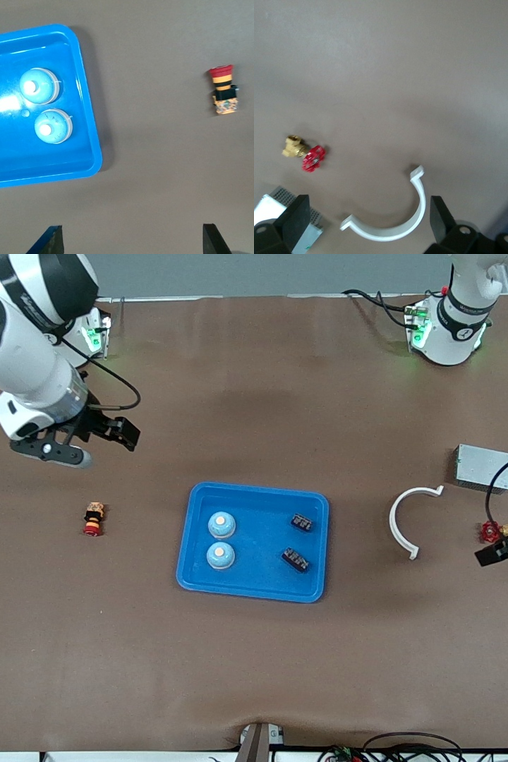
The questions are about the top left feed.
Along the line the hand is pointing, how far ahead of the fingertips does the tray at pixel (x=11, y=163) lie? 31.2 cm
Should the end effector go left or right so it's aligned with the tray at pixel (x=11, y=163)? left
